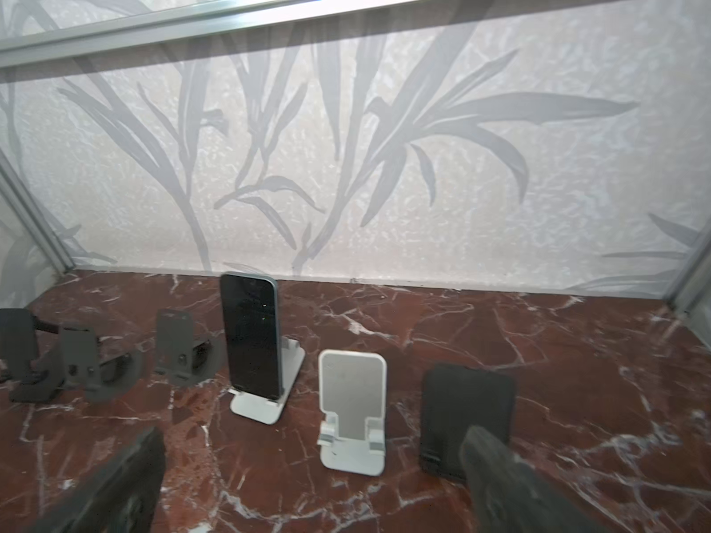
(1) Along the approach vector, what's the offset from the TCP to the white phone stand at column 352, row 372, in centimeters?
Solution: 16.2 cm.
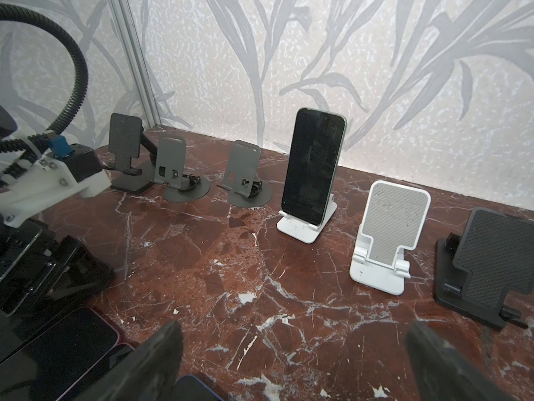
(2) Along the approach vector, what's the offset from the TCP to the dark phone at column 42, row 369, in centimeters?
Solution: 5.3 cm.
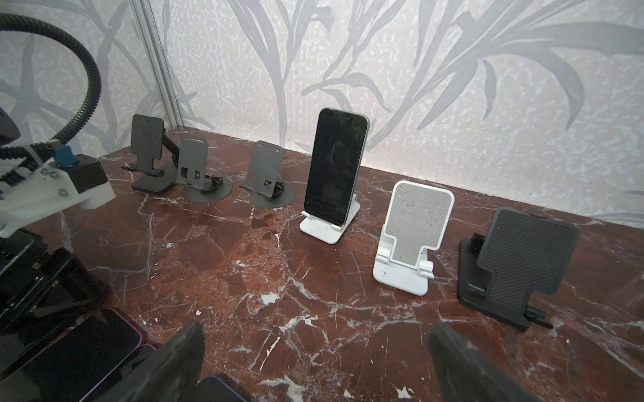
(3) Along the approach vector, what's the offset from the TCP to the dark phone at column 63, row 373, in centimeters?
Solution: 5.3 cm.
